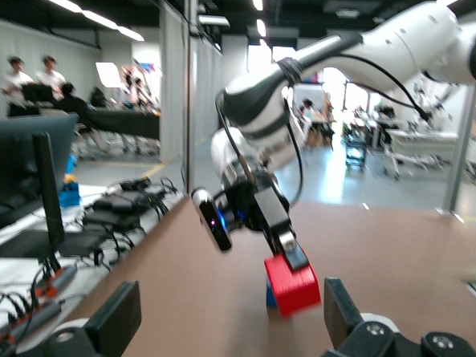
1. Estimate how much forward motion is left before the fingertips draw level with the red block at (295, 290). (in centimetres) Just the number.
24.2
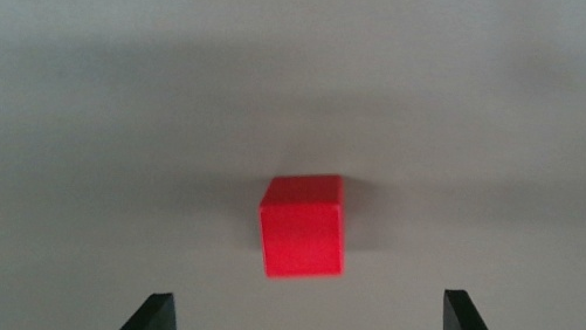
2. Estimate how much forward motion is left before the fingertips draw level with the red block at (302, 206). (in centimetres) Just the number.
10.6
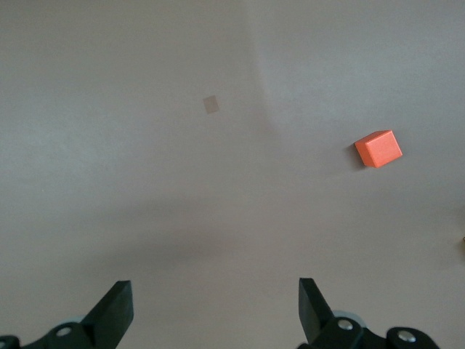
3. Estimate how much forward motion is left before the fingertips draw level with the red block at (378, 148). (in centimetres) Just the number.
31.6
